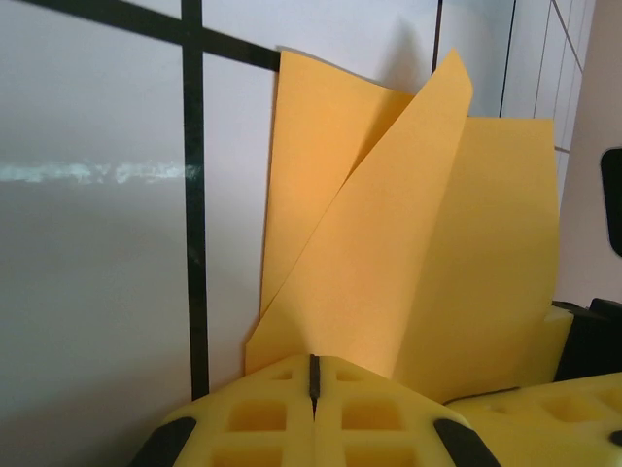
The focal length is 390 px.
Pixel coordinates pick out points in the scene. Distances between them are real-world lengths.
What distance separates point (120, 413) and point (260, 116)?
5.8cm

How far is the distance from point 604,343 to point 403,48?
0.118m

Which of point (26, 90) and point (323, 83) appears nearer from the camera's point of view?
point (26, 90)

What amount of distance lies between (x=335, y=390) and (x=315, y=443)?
0.016 m

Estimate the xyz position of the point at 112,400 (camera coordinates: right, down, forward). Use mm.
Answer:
(-31, 26, 61)

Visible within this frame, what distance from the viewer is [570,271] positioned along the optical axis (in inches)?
22.74

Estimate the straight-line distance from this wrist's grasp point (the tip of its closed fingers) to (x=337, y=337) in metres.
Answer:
0.013

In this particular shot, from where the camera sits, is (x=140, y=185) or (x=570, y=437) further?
(x=570, y=437)

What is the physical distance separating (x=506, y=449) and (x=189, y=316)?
79 millimetres

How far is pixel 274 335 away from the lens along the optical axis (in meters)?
0.088

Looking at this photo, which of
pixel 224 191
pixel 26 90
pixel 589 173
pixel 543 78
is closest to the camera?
pixel 26 90

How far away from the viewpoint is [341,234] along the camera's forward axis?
3.89 inches

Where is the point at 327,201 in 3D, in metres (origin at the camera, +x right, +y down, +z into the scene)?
(0.004, -0.008, 0.094)

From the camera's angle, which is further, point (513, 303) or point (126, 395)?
point (513, 303)

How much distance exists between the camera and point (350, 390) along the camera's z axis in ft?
0.240

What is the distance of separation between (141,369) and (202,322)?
0.043 feet

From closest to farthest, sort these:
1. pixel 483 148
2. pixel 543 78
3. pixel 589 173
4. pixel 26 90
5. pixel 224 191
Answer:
pixel 26 90 < pixel 224 191 < pixel 483 148 < pixel 543 78 < pixel 589 173

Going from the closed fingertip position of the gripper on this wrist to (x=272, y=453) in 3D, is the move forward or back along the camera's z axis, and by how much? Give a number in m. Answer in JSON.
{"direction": "back", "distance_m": 0.036}

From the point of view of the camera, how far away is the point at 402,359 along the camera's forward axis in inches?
4.72

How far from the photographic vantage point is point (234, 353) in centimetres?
8.0

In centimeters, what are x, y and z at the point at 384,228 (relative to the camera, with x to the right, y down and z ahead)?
(2.1, -0.2, 10.8)

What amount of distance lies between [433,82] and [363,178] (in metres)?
0.037

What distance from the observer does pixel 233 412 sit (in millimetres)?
69

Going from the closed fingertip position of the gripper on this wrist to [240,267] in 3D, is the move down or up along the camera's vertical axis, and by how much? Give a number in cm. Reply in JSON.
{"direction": "up", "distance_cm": 2.8}

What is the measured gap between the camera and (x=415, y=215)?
0.115 metres

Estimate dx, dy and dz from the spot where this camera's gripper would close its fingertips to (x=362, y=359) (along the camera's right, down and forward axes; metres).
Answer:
(0.014, 0.001, 0.015)

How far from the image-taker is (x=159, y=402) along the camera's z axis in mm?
68
